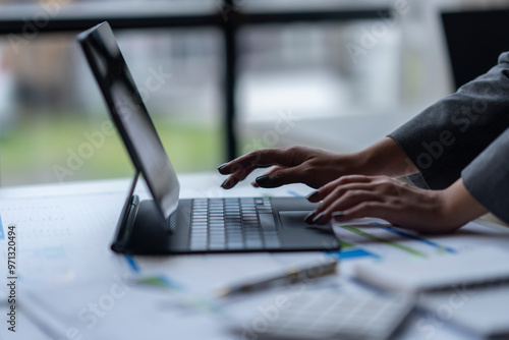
The real-world length of the laptop located at column 163, row 185 comes to approximately 32.7 centimeters.
The laptop located at column 163, row 185 sits 104.1 centimeters from the camera.
Between the laptop keyboard located at column 233, row 224 and the pen located at column 284, row 277, the one closer to the camera is the pen.
